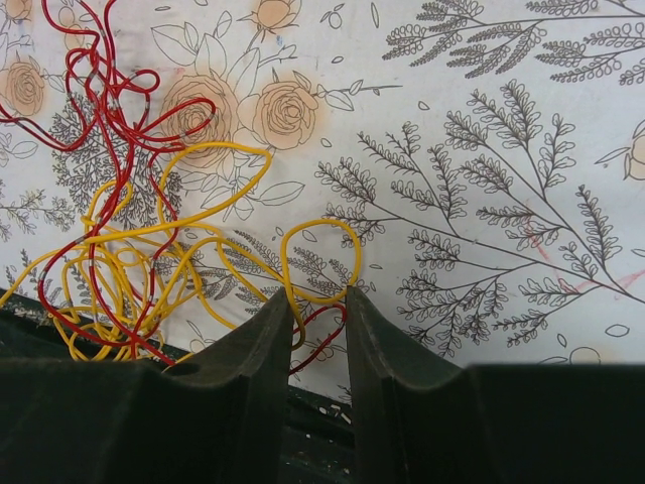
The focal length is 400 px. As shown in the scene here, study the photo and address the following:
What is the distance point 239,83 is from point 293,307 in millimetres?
92

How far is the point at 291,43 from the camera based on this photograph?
0.487 feet

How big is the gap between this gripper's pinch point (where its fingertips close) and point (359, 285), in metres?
0.018

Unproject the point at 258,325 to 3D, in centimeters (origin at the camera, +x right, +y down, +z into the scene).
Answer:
(-1.7, 2.1, 10.3)

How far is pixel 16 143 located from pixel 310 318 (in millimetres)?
184

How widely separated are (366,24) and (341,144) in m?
0.042

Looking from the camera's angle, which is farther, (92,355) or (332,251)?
(92,355)

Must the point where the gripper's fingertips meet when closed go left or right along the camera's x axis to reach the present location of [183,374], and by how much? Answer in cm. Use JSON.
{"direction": "left", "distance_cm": 2.3}

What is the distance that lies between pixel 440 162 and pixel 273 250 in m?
0.075

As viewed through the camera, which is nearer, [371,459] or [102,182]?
[371,459]

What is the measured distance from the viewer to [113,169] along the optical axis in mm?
189

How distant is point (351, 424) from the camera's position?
174mm

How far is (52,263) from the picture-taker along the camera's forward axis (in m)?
0.211

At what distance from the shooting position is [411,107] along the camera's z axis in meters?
0.138

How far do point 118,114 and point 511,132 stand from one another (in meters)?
0.165

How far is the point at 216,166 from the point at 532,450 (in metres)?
0.160

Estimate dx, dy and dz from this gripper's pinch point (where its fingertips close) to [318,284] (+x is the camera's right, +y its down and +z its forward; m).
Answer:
(0.000, -0.003, 0.013)

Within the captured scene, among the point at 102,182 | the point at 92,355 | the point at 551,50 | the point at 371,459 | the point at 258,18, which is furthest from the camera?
the point at 92,355

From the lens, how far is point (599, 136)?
0.396 feet

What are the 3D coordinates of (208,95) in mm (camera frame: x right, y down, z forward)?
(-48, -63, 164)

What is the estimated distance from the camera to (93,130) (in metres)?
0.189

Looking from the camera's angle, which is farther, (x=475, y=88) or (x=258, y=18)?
(x=258, y=18)

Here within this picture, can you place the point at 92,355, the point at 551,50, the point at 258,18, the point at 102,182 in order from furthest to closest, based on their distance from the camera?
the point at 92,355
the point at 102,182
the point at 258,18
the point at 551,50

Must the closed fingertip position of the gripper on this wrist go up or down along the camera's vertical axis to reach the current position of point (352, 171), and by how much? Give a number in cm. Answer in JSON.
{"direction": "up", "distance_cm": 4.7}

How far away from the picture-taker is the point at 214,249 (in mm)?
177

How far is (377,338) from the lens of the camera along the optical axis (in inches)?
3.70

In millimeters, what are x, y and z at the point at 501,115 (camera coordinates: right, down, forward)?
(58, -43, 129)
